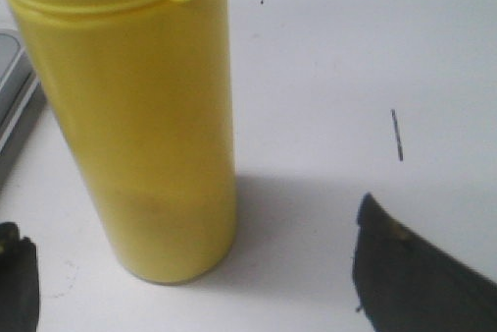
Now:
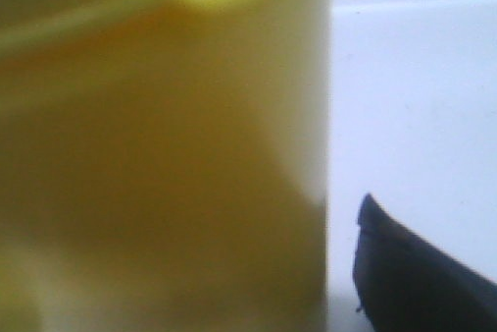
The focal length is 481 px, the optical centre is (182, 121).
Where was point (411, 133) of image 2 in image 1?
[313, 79]
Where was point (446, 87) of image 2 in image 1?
[343, 49]
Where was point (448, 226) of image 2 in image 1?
[324, 137]
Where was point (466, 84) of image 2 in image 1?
[357, 47]
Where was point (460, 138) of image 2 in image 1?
[344, 84]
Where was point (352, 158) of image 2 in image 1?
[270, 95]
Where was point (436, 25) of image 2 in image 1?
[346, 3]
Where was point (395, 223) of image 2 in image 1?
on the gripper
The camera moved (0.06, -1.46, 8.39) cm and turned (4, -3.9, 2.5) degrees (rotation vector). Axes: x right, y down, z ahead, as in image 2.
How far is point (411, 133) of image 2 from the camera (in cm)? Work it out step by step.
Same point in image 1: (313, 79)
Lens distortion: small
With the camera's turn undone = (313, 79) rotated by (-4, 3.9, -2.5) degrees = (347, 106)
Shift in x = 347 - 411 = -64 px
Pixels from centre = 347 - 182 = 165 px
Depth = (focal length · move right - pixels from centre · move ahead) / shift = (481 · 0.06 - 165 · 8.39) / (-64) = (28.86 - 1384.35) / (-64) = -1355.49 / (-64) = 21.2 cm
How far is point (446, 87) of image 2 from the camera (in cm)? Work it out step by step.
Same point in image 1: (343, 49)
Lens distortion: small
With the camera's turn undone = (343, 49) rotated by (-4, 3.9, -2.5) degrees = (376, 74)
Shift in x = 376 - 446 = -70 px
Pixels from centre = 376 - 182 = 194 px
Depth = (focal length · move right - pixels from centre · move ahead) / shift = (481 · 0.06 - 194 · 8.39) / (-70) = (28.86 - 1627.66) / (-70) = -1598.8 / (-70) = 22.8 cm
